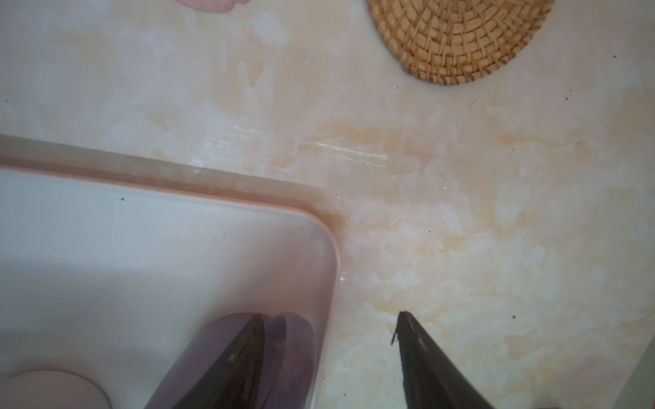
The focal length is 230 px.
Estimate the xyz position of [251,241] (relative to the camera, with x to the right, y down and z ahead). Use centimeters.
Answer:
(-4.7, 2.4, 14.0)

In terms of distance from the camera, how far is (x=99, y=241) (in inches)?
5.08

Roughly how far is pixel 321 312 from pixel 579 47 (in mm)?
225

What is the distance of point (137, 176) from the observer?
12.5 cm

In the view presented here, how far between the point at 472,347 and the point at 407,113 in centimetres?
18.5

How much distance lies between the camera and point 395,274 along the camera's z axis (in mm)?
162

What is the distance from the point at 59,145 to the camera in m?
0.117

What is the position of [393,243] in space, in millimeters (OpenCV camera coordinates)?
(44, 29, 156)

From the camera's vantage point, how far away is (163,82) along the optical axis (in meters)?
0.117

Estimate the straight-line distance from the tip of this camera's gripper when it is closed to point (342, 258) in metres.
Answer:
0.059

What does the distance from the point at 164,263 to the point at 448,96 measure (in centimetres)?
19.3

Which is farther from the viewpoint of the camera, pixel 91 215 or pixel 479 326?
pixel 479 326

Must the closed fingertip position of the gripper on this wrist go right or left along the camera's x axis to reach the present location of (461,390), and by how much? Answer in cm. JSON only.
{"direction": "right", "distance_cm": 3.5}

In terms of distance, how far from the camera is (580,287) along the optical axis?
0.188 metres

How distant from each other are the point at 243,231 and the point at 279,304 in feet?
0.173

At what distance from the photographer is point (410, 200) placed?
0.150 meters

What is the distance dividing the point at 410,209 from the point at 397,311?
74 mm

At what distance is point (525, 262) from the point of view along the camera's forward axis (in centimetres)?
17.4

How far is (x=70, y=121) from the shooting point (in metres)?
0.115

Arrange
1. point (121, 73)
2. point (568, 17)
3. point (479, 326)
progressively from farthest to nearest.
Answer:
point (479, 326) → point (568, 17) → point (121, 73)

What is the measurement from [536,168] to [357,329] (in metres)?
0.162

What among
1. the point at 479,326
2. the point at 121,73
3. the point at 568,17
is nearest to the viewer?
the point at 121,73

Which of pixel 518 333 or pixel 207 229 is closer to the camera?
pixel 207 229

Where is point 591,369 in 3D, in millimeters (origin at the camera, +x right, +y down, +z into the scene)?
(247, 151, 216)

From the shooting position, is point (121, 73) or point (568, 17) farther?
point (568, 17)

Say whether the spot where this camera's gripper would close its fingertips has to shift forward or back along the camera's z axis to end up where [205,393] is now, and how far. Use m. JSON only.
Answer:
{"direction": "back", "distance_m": 0.035}

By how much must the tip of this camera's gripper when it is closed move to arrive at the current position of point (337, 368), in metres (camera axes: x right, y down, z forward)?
(0.006, 0.071, 0.080)
